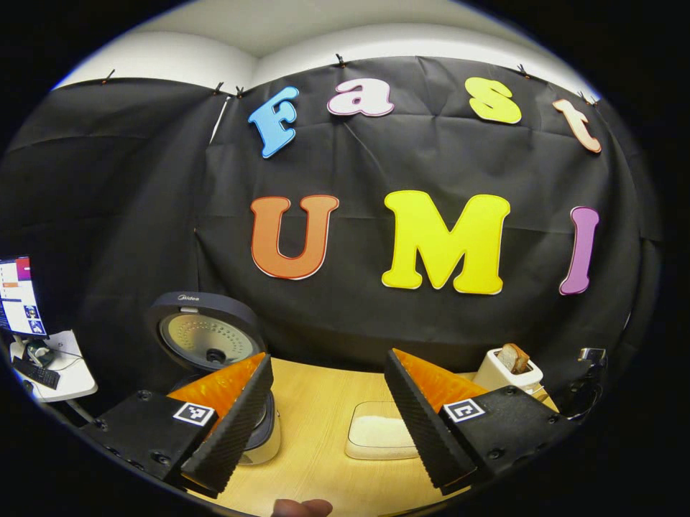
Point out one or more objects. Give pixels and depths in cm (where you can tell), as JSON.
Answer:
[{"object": "small stand", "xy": [70, 378]}, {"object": "toaster", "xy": [508, 368], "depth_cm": 40.8}, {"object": "rice box", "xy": [375, 434]}]

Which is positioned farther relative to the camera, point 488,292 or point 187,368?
point 488,292

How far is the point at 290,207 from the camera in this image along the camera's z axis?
0.702 m

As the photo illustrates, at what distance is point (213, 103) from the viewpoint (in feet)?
2.340

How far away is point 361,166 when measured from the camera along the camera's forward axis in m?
0.603

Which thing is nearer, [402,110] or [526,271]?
[526,271]

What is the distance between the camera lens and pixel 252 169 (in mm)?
765

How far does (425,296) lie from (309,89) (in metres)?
0.930

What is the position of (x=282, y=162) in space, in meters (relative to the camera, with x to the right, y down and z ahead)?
(-0.217, -0.386, 0.716)

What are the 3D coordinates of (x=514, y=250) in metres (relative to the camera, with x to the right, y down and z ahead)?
(0.437, -0.023, 0.468)

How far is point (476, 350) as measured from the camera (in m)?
0.519

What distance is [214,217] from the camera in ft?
2.537

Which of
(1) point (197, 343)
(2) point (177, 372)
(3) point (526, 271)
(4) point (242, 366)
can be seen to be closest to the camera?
(4) point (242, 366)

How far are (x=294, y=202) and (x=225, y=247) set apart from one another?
330mm

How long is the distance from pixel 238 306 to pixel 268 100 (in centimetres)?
94.1

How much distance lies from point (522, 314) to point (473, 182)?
409 mm

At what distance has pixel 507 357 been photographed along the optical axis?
0.428 m

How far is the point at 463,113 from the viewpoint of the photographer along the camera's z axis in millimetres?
470
